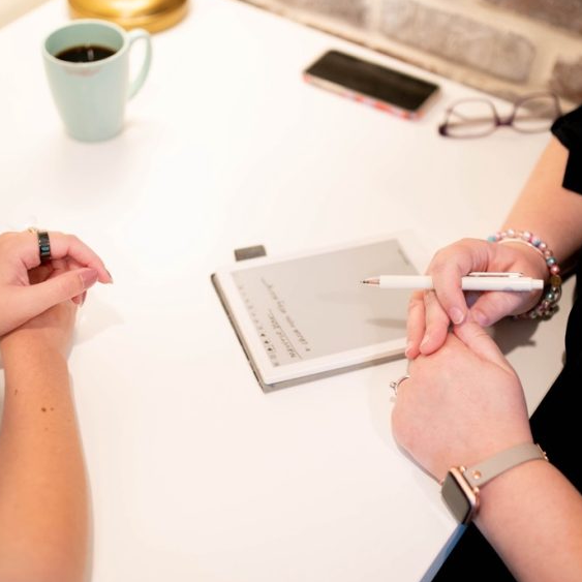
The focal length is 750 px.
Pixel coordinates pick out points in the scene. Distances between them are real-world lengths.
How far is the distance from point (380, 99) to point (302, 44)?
196 millimetres

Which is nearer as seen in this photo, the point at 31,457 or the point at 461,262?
the point at 31,457

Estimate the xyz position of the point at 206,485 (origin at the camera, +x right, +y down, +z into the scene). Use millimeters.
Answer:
(-73, 166, 633)

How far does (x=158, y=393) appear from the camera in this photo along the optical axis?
2.30 ft

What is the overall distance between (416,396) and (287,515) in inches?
6.4

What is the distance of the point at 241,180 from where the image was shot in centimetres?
94

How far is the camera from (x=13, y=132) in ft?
3.23

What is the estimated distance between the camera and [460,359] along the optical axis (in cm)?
70

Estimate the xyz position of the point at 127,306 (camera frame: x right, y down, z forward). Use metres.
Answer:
(-0.17, 0.02, 0.78)

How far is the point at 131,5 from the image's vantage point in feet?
3.77

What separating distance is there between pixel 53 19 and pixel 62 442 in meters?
0.83

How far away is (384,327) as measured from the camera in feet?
2.54

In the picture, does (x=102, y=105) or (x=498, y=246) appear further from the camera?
(x=102, y=105)

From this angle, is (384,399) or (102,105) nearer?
(384,399)

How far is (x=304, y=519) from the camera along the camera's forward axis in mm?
616

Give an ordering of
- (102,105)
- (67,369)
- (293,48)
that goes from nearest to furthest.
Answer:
(67,369), (102,105), (293,48)

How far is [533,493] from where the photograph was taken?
2.00 feet

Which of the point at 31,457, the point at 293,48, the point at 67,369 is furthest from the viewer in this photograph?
the point at 293,48

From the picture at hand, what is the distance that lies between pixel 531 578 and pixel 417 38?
0.85 meters

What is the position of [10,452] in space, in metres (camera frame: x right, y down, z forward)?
(-0.23, 0.13, 0.60)

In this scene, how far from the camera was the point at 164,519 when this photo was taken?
0.61 meters

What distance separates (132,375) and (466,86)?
71cm

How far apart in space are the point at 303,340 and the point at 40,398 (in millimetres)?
256
